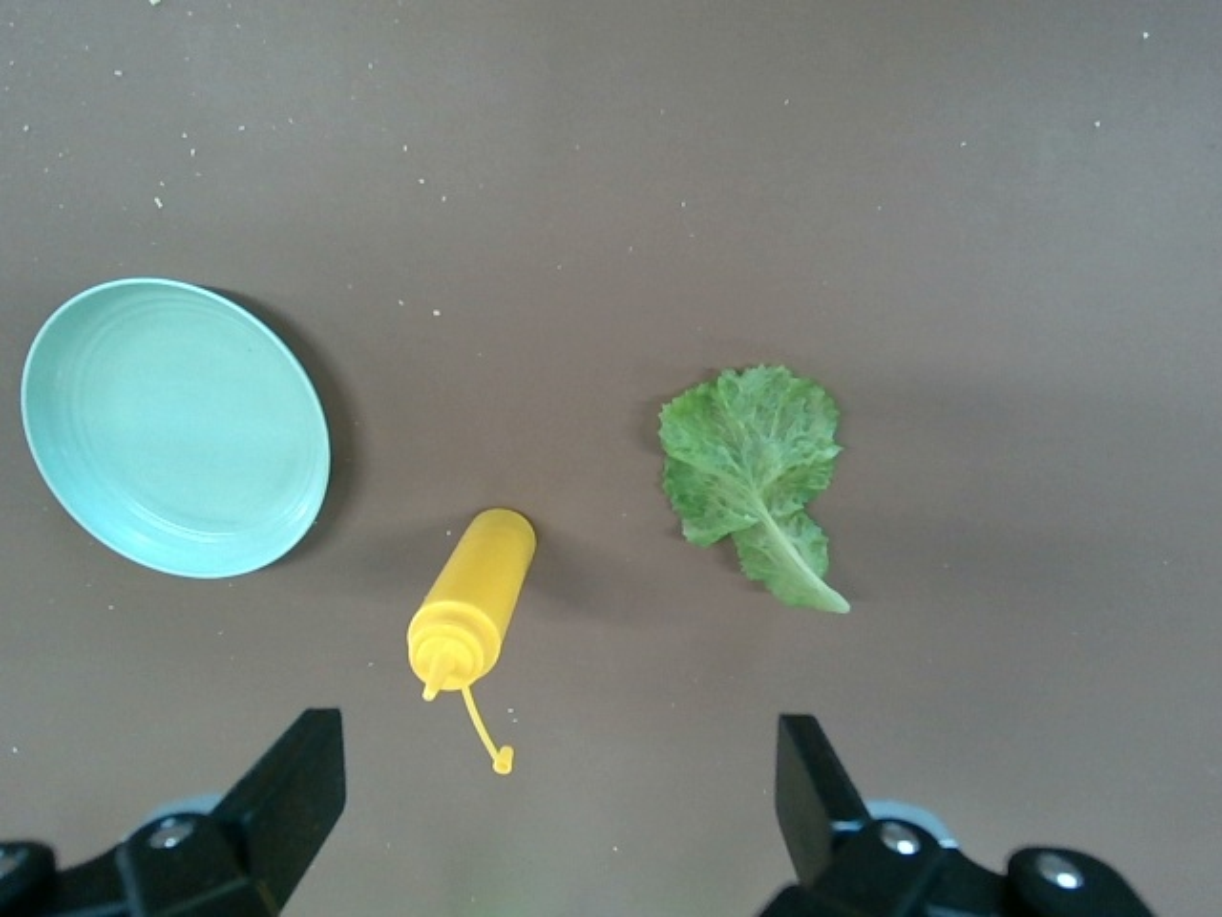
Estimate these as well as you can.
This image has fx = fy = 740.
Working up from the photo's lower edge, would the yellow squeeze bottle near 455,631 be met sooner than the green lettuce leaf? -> yes
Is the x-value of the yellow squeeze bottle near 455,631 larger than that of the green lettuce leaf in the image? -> no
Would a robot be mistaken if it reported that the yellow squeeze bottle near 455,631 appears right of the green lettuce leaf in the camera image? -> yes
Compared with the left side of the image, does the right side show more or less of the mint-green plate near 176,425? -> less
